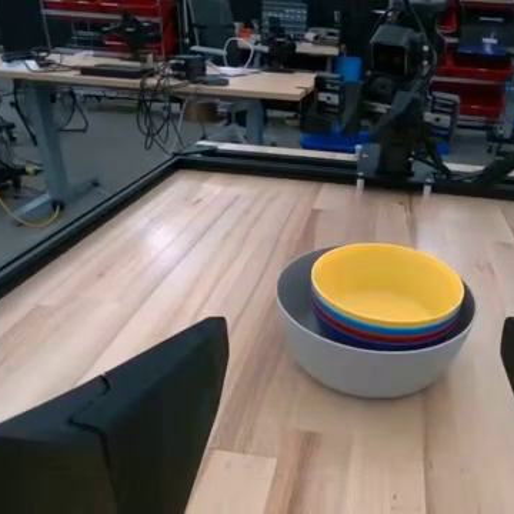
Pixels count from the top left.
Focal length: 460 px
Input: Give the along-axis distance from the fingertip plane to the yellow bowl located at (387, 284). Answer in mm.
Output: Along the tool axis, the yellow bowl located at (387, 284) sits beyond the tool tip by 283 millimetres.
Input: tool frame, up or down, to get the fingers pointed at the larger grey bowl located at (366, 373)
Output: For pointing at the larger grey bowl located at (366, 373), the required vertical shift in the end effector's frame is down.
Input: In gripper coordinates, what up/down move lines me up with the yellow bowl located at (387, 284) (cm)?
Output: For the arm to point straight at the yellow bowl located at (387, 284), its up/down shift in the gripper's frame is 10.5 centimetres down.
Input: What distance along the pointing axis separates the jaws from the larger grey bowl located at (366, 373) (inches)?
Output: Measured along the approach axis, the fingertips are short of the larger grey bowl located at (366, 373) by 7.1 inches.
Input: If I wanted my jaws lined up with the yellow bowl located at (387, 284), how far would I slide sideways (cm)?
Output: Centering the tool tip on the yellow bowl located at (387, 284) calls for a sideways translation of 4.3 centimetres right.
